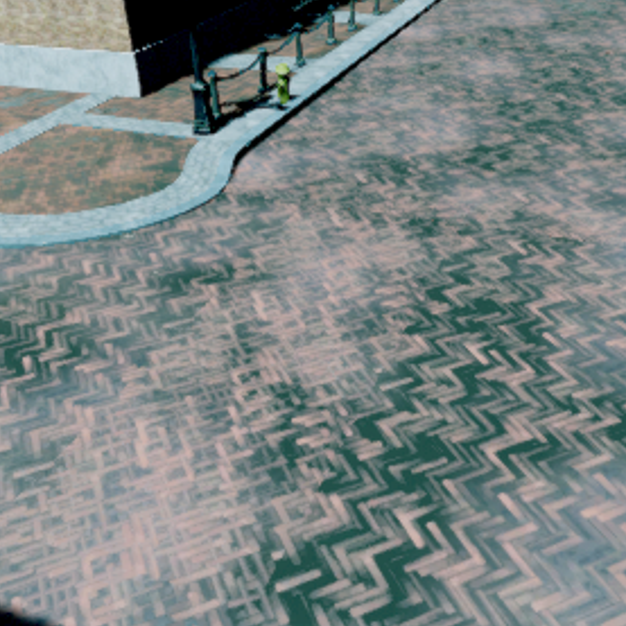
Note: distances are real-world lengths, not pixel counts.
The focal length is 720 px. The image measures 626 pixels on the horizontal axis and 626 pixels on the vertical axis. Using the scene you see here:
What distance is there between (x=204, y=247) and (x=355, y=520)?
204 inches

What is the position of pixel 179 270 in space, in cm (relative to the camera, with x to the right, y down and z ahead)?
(-172, -52, 935)

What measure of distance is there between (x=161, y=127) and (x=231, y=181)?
2.80m

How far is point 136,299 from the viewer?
877cm

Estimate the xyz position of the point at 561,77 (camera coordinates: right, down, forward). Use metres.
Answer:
(5.31, -4.97, 15.87)

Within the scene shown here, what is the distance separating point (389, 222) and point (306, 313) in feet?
8.40

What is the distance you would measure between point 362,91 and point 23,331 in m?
9.81

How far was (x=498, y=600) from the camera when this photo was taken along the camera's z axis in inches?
199

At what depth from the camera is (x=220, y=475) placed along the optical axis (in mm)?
6205

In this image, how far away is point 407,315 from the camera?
8.24 metres

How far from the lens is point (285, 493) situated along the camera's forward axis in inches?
236

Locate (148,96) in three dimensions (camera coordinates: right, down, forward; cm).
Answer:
(-348, -450, 1551)

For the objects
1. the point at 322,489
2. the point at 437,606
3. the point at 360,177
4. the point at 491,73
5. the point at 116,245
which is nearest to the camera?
the point at 437,606

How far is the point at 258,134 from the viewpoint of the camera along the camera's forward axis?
1315 centimetres

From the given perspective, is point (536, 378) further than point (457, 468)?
Yes

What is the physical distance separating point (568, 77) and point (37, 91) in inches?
452

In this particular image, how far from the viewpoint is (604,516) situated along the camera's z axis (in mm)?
5663

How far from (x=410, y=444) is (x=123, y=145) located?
8.78m

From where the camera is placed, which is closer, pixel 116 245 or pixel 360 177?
pixel 116 245

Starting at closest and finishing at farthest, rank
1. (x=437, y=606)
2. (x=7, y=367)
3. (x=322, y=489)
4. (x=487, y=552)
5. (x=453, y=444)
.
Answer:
(x=437, y=606)
(x=487, y=552)
(x=322, y=489)
(x=453, y=444)
(x=7, y=367)

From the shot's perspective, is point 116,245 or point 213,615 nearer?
point 213,615

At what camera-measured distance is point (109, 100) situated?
15356 millimetres

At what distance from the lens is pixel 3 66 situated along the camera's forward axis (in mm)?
16373
